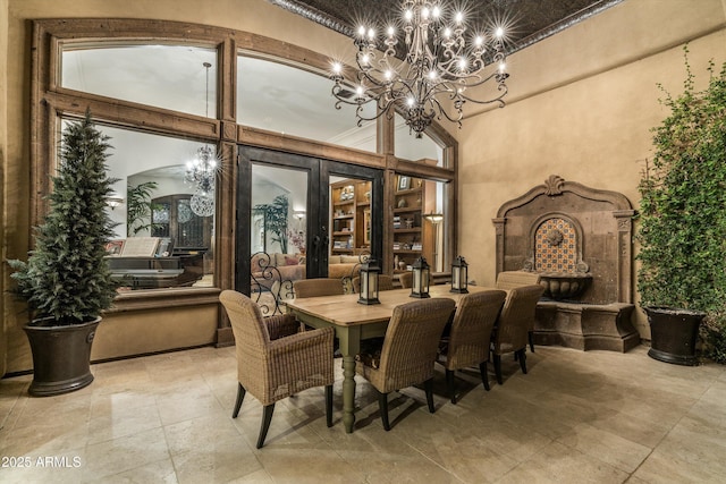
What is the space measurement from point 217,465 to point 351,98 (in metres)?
4.90

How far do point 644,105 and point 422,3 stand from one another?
3.25 meters

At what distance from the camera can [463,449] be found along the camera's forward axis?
2.02m

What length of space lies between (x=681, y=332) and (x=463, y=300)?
2748 mm

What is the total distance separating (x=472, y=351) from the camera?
2650mm

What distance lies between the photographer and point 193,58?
409cm

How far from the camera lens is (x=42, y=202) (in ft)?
10.1

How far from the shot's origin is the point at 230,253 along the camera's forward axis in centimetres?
397

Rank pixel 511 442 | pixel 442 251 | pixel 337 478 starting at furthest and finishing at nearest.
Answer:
1. pixel 442 251
2. pixel 511 442
3. pixel 337 478

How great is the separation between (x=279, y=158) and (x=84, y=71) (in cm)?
207

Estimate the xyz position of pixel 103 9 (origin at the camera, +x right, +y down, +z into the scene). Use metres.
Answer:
(-2.56, -2.29, 3.38)

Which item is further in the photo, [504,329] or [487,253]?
[487,253]

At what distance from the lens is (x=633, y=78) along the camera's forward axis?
4.29m

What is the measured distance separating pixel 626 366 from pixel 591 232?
5.94 feet

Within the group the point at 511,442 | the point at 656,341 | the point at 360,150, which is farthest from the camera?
the point at 360,150

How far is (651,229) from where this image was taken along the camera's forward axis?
3.93 m

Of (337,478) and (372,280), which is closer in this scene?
(337,478)

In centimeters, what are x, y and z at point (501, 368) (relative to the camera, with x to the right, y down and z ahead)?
(135, 124, 334)

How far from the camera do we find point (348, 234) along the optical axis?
5.56 meters

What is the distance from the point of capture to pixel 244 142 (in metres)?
4.05

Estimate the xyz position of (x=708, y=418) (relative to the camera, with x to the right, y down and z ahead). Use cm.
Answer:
(242, 124, 240)

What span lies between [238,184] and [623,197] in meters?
4.71

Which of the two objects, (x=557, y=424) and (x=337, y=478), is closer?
(x=337, y=478)
